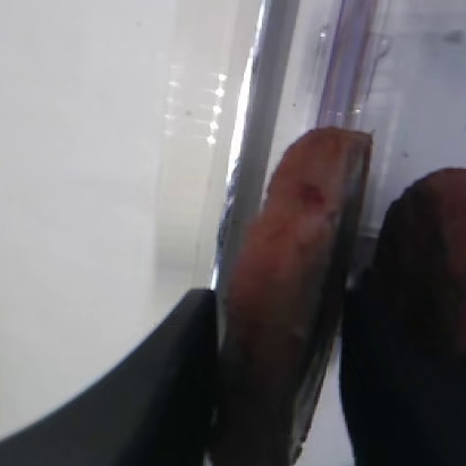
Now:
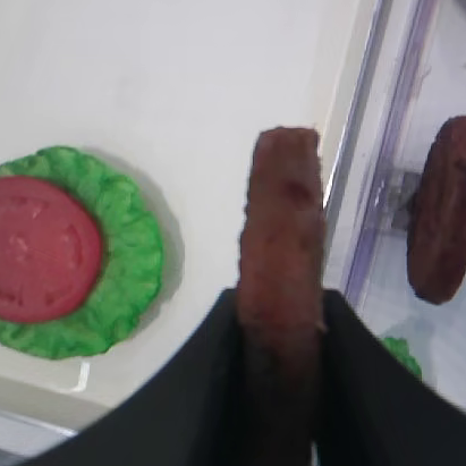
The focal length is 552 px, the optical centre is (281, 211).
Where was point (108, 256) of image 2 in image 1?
out of view
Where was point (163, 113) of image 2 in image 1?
out of view
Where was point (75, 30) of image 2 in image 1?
out of view
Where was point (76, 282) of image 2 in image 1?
out of view
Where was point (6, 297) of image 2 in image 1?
out of view
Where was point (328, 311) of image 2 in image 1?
on the gripper
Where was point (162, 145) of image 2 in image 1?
out of view
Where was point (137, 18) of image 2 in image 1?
out of view
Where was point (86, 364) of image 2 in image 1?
out of view
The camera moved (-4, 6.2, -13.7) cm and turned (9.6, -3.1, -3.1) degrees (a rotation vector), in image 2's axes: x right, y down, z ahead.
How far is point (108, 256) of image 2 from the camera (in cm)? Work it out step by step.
Same point in image 1: out of view, so can't triangulate
Estimated depth ≈ 30.7 cm
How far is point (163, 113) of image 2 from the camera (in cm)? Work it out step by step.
Same point in image 1: out of view, so can't triangulate
Estimated depth ≈ 32.4 cm
